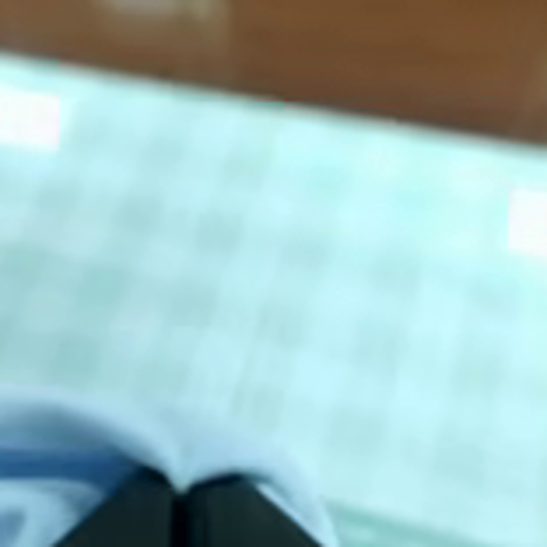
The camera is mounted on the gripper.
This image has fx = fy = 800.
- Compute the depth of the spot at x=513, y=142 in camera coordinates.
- 76 centimeters
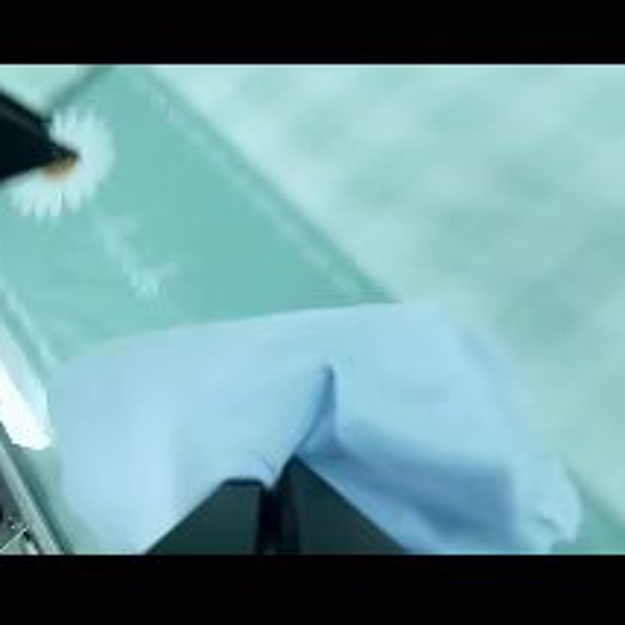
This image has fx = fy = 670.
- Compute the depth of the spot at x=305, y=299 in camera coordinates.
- 51 centimeters
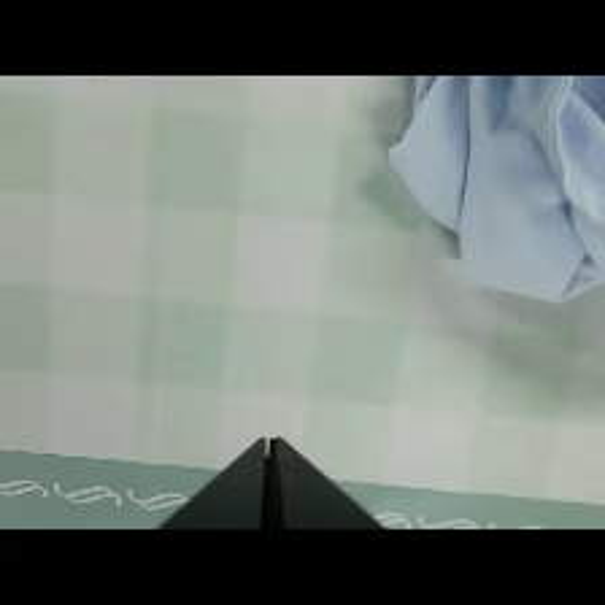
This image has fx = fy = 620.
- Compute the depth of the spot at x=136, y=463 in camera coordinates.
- 31 centimeters
